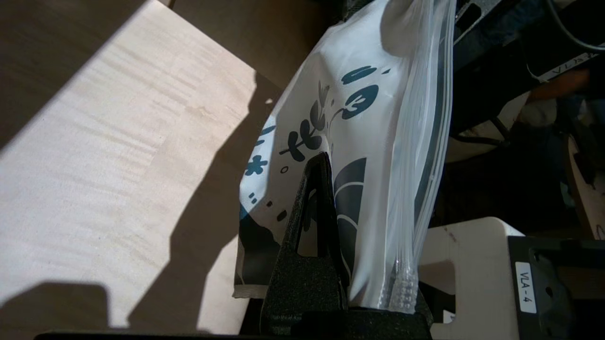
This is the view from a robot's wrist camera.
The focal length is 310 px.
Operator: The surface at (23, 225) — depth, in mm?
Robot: ~193 millimeters
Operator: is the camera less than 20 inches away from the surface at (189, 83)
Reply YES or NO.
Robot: YES
